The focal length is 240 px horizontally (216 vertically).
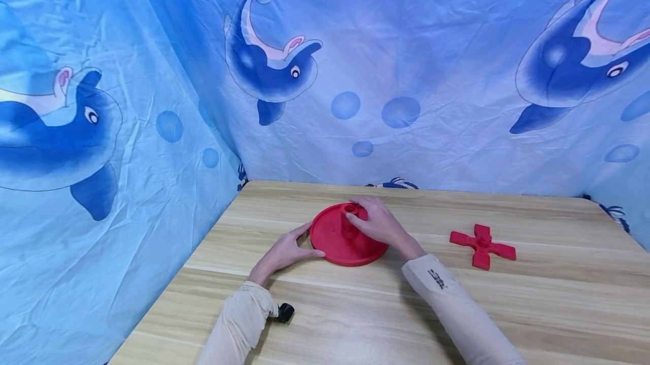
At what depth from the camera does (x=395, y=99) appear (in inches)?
21.77

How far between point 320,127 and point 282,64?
0.598 feet

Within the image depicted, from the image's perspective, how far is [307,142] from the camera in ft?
2.20

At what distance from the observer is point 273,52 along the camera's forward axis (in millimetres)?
515

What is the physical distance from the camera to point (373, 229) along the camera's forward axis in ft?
1.50

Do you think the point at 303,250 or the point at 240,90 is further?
the point at 240,90

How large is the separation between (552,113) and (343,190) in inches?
20.96

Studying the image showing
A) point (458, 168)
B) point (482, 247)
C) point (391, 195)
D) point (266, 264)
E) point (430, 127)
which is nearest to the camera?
point (266, 264)

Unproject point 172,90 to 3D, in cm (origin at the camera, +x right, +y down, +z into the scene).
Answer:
(-34.7, -22.4, 52.0)

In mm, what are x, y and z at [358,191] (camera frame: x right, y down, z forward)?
(86, 34, 731)

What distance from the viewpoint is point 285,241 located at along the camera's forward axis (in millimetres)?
516

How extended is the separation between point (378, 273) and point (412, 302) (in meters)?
0.09

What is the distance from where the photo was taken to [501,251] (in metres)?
0.52

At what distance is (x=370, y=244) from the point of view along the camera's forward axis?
55.6 cm

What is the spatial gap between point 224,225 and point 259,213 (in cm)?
9.8

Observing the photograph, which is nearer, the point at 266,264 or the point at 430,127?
the point at 266,264

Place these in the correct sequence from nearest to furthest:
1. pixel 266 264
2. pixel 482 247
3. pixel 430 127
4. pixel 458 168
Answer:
1. pixel 266 264
2. pixel 482 247
3. pixel 430 127
4. pixel 458 168

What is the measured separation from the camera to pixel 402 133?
0.60 metres

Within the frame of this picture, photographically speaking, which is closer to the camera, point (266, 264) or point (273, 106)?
point (266, 264)

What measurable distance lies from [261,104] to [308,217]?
35.9 cm

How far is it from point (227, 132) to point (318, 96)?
34.0cm

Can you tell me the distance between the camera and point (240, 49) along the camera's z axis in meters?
0.53

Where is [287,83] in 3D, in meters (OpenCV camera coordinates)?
(-0.102, -0.262, 0.561)
